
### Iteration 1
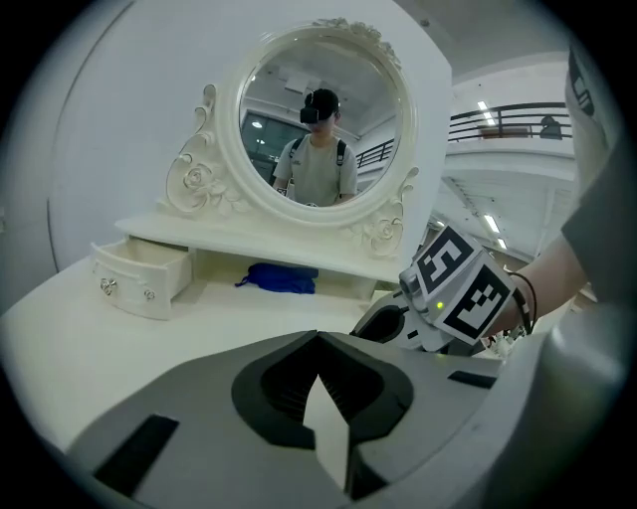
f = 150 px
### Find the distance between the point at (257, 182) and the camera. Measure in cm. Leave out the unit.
29

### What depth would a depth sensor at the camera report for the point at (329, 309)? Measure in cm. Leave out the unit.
30

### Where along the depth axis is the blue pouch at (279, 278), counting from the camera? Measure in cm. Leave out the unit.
32

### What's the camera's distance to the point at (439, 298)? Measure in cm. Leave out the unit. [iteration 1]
9

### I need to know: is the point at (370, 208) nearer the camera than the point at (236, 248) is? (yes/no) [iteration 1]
No.


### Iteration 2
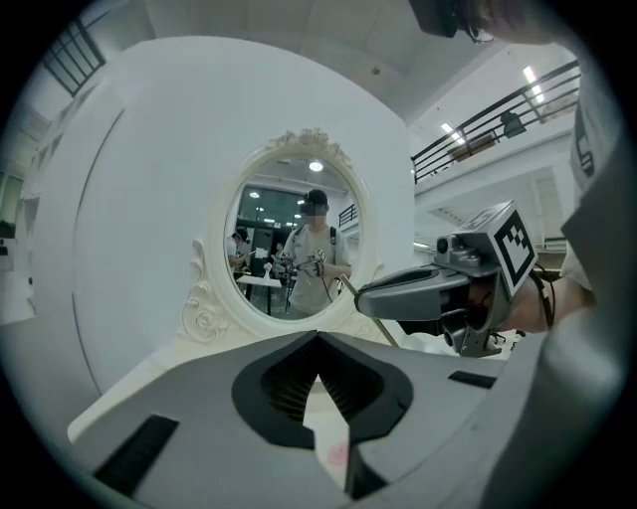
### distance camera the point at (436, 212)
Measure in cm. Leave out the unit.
276

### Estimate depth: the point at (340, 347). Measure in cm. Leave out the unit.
8

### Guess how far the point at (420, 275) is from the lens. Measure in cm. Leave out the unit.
15

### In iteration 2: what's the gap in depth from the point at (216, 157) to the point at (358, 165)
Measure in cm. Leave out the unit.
12

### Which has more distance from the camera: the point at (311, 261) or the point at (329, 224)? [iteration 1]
point at (329, 224)

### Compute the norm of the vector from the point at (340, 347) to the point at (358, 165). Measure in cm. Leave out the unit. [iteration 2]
59

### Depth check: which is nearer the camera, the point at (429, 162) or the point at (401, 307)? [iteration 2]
point at (401, 307)

